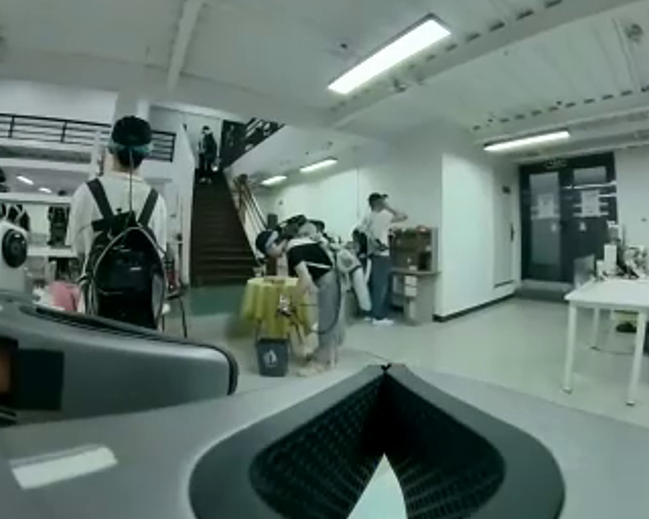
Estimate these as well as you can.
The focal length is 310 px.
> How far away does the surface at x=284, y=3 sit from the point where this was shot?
about 69.3 inches
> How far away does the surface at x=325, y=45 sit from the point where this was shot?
about 87.4 inches
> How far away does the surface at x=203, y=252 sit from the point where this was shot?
about 211.6 inches
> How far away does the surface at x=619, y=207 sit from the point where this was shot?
about 127.6 inches
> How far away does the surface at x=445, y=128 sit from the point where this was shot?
about 145.5 inches
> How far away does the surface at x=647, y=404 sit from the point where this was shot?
about 51.2 inches
